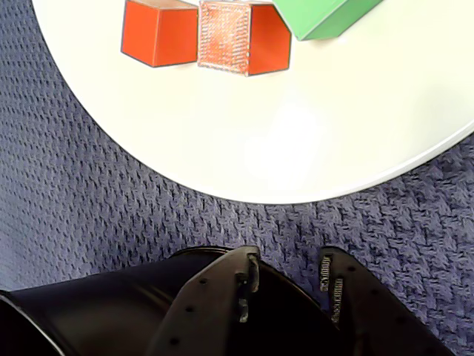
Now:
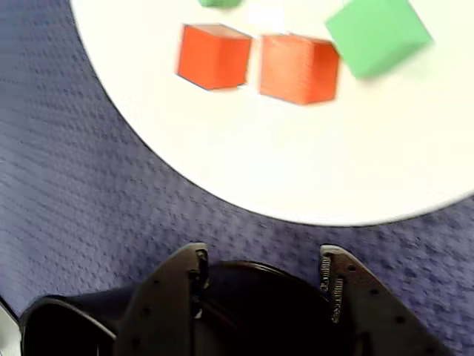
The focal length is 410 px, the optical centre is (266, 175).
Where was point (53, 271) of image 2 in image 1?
[38, 264]
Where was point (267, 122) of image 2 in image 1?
[218, 96]
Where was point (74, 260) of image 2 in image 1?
[54, 251]
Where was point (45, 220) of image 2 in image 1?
[26, 213]
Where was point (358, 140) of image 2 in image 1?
[315, 111]
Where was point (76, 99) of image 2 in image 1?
[44, 88]
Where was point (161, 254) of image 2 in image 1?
[131, 241]
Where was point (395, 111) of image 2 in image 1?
[354, 75]
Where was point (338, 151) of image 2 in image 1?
[293, 125]
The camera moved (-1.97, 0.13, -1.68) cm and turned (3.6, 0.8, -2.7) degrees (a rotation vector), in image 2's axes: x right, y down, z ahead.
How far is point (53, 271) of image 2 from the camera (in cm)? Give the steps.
Match in image 1: (38, 264)
Lens distortion: too large to triangulate
Estimated depth ~ 30.0 cm
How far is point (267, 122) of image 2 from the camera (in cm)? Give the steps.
Match in image 1: (218, 96)
Lens distortion: small
With the camera's turn undone = (218, 96) rotated by (-3.6, -0.8, 2.7) degrees = (216, 120)
Shift in x = 216 - 267 = -51 px
Pixels from centre = 216 - 266 = -50 px
Depth = (focal length * move right - pixels from centre * move ahead) / shift = (410 * (-1.97) - (-50) * (-1.68)) / (-51) = (-807.7 - 84) / (-51) = -891.7 / (-51) = 17.5 cm
